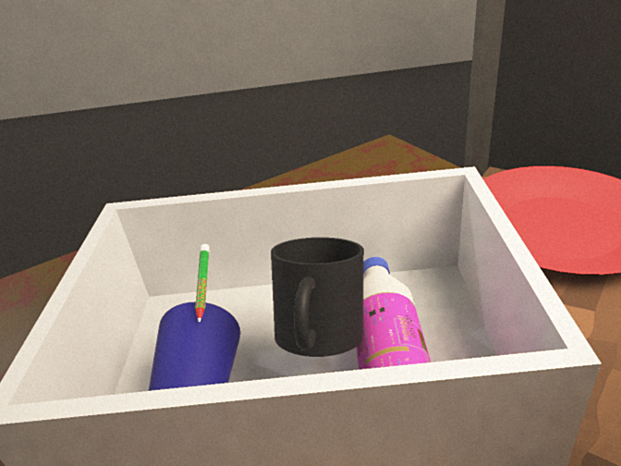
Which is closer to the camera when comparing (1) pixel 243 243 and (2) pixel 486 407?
(2) pixel 486 407

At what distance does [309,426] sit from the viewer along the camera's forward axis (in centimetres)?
32.4

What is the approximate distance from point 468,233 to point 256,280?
236 mm

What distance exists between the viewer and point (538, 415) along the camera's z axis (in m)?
0.33

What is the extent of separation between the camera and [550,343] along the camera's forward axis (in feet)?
1.10

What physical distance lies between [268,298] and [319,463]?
23.3cm

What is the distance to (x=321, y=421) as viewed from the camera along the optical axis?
32.1 cm

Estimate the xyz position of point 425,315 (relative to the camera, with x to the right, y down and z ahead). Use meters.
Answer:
(0.117, 0.084, 0.509)

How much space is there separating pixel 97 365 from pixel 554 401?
36.3cm

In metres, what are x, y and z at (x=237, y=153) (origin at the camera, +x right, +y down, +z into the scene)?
(-0.398, -0.439, 2.792)

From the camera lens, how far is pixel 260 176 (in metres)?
2.54

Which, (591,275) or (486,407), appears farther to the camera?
(591,275)

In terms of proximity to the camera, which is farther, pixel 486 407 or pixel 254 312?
pixel 254 312

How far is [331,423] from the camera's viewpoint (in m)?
0.32

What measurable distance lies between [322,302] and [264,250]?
18.0 centimetres

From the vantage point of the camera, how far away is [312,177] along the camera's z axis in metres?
0.78

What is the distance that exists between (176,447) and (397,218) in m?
0.31

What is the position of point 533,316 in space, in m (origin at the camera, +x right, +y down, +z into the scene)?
(0.162, 0.061, 0.361)

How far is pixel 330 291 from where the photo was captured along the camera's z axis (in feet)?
1.25

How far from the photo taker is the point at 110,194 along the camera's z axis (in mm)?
2536

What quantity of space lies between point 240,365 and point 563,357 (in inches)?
11.33
